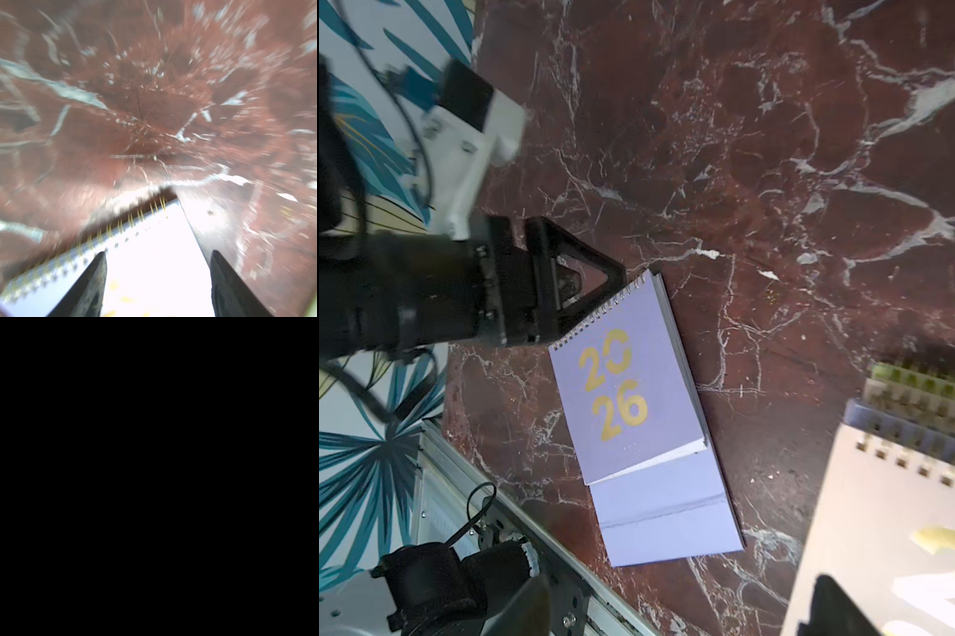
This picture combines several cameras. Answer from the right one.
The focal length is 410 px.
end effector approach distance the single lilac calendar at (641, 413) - 9.1 inches
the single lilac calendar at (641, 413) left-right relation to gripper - Left
